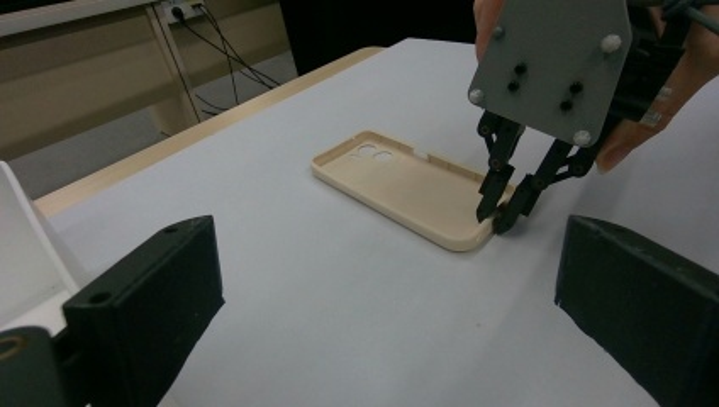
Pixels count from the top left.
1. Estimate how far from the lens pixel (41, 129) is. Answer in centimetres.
Roughly 133.2 centimetres.
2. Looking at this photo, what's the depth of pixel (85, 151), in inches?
About 79.6 inches from the camera.
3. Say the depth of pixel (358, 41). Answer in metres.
1.420 metres.
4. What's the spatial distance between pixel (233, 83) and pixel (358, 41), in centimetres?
It's about 80.5 centimetres.
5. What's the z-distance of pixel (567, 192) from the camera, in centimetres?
Estimated at 28.7 centimetres.
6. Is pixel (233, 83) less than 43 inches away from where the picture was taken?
no
